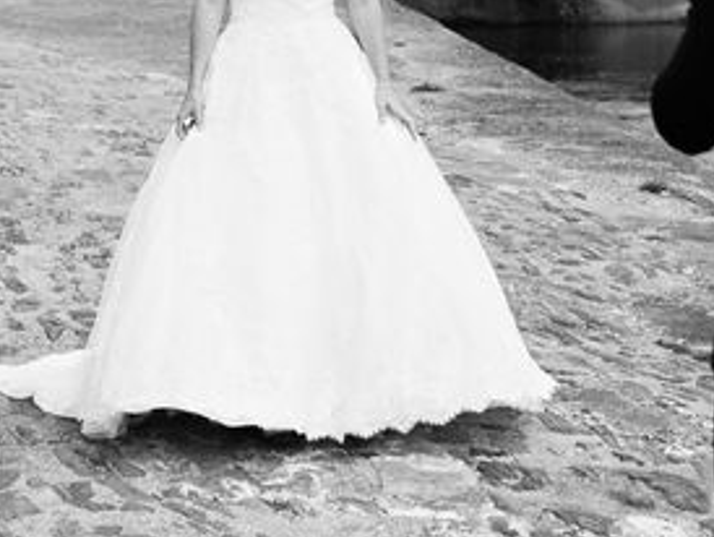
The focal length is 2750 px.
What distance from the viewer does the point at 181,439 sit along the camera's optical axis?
7788 mm

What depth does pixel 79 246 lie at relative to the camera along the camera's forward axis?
1084 centimetres

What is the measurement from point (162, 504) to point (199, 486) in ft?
0.61

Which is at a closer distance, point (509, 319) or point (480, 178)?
point (509, 319)

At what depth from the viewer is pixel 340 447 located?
25.2ft

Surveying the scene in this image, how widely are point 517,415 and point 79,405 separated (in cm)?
129

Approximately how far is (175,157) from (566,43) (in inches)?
1085

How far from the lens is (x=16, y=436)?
7.88m

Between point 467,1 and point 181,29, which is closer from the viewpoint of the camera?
point 181,29

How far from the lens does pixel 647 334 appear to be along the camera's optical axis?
10.3 m

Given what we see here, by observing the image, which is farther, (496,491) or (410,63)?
(410,63)

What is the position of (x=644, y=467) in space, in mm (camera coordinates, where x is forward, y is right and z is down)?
(7808, 816, 565)

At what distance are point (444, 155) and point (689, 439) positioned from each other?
6524 mm

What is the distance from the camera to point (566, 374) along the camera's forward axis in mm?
9049

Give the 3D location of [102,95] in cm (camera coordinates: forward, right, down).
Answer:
(1593, -146, -100)

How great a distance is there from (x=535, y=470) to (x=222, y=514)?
97 centimetres

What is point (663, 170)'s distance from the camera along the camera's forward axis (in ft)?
50.1

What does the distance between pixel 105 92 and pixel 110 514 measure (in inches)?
359

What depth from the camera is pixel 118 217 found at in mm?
11576

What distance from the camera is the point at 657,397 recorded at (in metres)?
8.85

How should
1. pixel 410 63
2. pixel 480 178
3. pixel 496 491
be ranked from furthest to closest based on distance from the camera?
pixel 410 63 → pixel 480 178 → pixel 496 491

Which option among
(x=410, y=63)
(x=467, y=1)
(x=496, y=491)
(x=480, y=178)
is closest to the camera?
(x=496, y=491)

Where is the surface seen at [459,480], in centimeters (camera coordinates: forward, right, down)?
(748, 28, 57)
